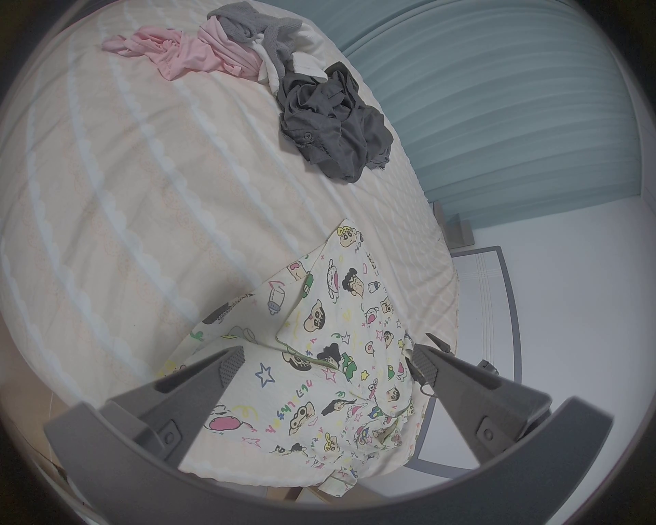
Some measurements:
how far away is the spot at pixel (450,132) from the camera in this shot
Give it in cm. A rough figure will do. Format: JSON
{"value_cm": 90}
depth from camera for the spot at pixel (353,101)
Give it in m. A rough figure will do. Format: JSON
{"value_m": 0.33}
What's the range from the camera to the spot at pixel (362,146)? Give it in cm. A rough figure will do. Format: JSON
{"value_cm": 34}
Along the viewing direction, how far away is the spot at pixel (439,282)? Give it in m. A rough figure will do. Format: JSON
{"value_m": 0.71}
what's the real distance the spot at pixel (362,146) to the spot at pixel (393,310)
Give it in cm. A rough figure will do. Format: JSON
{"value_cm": 40}
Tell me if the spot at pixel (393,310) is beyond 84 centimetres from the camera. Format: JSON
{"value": false}
